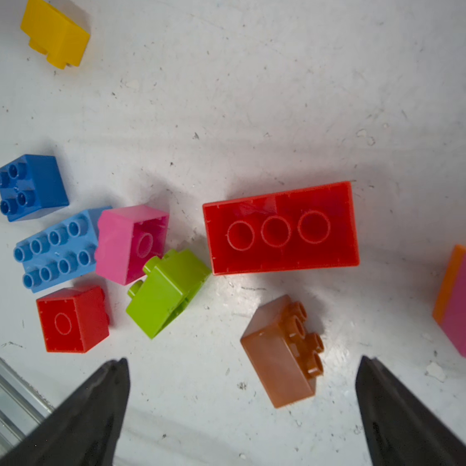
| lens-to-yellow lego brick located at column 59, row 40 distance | 15.2 cm |
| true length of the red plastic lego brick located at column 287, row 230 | 6.3 cm |
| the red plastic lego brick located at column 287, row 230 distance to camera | 12.0 cm |
